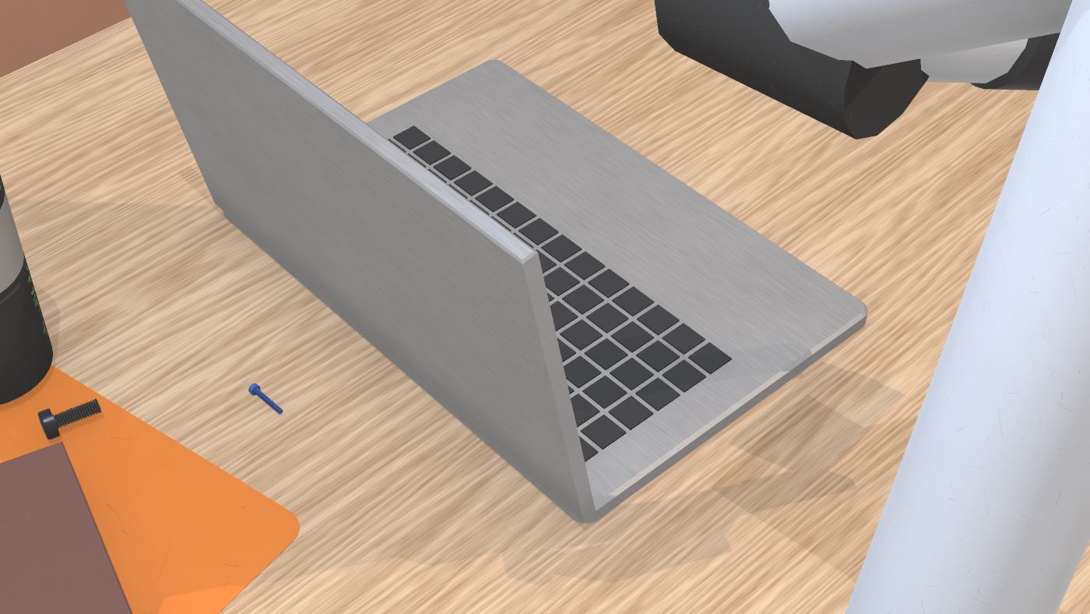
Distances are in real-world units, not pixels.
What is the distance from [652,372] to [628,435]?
0.150 ft

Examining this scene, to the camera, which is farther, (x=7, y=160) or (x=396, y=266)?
(x=7, y=160)

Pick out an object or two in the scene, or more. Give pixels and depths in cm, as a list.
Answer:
- laptop (473,294): 67.8 cm

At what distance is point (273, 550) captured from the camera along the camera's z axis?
0.759 meters

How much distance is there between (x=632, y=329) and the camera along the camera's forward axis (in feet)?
2.781

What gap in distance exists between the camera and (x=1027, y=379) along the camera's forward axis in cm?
37.8

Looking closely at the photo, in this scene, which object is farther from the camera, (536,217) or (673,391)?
(536,217)

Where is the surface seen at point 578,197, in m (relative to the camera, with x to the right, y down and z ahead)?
(0.019, -0.063, 0.926)

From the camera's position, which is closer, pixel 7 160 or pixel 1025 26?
pixel 1025 26

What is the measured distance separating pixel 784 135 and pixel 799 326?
17.9 centimetres

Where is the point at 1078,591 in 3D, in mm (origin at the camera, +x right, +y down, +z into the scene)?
(247, 131, 743)

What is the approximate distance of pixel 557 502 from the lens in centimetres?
77.5

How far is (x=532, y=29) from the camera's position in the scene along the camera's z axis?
3.505 ft

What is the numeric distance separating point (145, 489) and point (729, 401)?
0.293 m

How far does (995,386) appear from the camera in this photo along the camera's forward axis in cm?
38.4

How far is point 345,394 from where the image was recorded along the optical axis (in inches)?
32.74

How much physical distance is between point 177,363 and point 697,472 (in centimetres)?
27.9

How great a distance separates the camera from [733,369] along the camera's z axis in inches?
32.60
